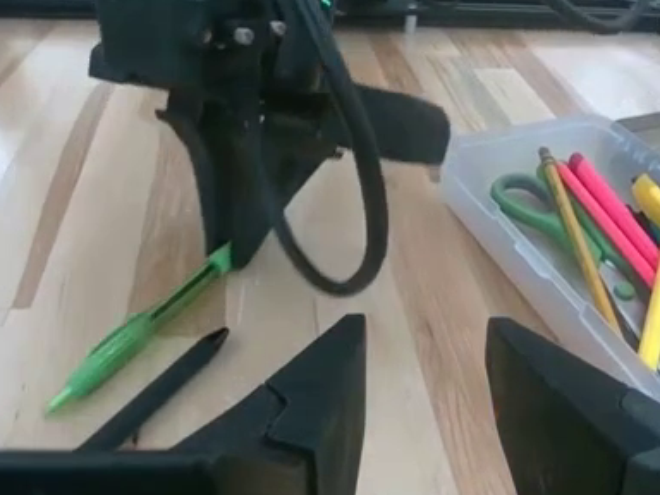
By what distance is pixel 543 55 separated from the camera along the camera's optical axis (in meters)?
0.550

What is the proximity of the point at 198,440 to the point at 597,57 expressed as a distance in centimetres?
61.2

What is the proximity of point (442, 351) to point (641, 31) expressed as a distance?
1.860 feet

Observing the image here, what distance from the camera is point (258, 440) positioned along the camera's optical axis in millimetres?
61

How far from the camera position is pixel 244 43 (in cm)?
21.4

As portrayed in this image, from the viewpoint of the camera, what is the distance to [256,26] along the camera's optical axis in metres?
0.216

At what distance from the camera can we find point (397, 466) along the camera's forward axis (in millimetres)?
218

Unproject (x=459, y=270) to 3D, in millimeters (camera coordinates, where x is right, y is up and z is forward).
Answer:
(72, -13, 303)

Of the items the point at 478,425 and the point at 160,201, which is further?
the point at 160,201

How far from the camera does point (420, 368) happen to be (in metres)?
0.253

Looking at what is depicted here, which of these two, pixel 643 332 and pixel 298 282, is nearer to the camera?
pixel 643 332

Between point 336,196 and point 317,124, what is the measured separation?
0.112 metres

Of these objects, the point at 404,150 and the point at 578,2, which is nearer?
the point at 404,150

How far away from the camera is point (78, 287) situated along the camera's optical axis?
0.935 feet

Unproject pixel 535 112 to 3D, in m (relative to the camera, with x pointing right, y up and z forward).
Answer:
(0.172, 0.113, 0.452)

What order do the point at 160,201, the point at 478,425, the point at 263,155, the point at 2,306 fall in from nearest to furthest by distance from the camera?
the point at 478,425 → the point at 263,155 → the point at 2,306 → the point at 160,201

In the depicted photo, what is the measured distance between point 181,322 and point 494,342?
0.198 metres

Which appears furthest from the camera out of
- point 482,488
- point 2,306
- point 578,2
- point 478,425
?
point 578,2

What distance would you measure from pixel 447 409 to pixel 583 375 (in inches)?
6.69

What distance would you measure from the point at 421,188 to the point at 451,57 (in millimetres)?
231

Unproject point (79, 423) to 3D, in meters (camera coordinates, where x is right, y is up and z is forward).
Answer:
(-0.098, -0.069, 0.229)

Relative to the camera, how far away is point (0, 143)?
0.382m

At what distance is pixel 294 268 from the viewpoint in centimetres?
29.9
